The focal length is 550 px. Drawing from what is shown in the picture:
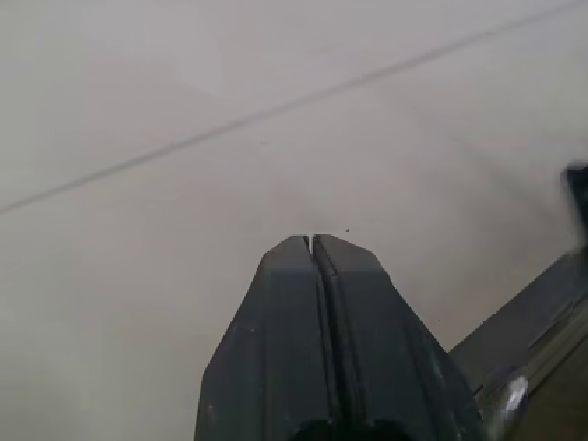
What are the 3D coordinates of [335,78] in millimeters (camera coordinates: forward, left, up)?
(291, -22, 75)

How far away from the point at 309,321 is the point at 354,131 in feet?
0.667

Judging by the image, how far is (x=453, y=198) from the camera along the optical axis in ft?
0.797

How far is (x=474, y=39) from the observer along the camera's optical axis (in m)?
0.374

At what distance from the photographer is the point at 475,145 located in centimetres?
27.8

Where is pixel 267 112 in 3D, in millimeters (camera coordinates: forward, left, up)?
(257, 13, 51)

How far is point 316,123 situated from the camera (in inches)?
10.24

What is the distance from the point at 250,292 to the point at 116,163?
0.153 meters

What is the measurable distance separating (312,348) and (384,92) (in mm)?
248

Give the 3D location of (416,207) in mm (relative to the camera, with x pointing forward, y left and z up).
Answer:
(234, -51, 6)

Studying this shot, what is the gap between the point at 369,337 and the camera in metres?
0.067

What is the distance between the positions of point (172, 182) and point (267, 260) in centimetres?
13.9

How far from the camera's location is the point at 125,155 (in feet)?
0.711

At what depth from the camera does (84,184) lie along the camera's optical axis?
0.202 metres

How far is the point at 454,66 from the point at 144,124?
0.656ft

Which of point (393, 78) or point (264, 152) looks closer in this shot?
point (264, 152)

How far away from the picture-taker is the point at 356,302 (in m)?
0.072

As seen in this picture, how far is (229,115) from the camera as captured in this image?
249mm

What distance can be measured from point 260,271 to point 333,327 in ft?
0.052
